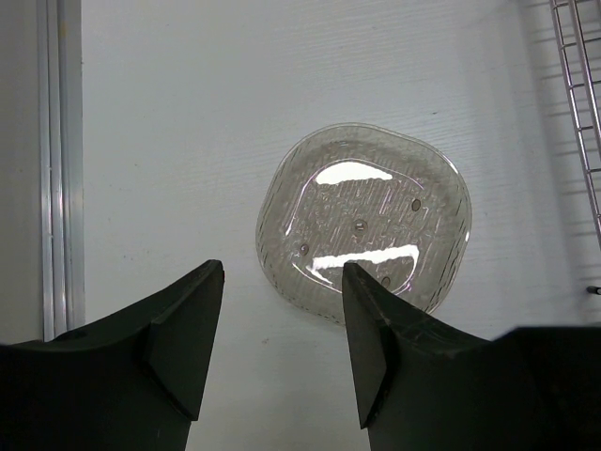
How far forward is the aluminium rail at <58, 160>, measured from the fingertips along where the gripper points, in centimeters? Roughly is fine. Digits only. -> 19
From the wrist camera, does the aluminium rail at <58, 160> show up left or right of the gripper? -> left
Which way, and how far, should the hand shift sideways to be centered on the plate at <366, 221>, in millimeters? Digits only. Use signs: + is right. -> +60
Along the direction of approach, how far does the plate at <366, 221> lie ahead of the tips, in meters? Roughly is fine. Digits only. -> 0.10
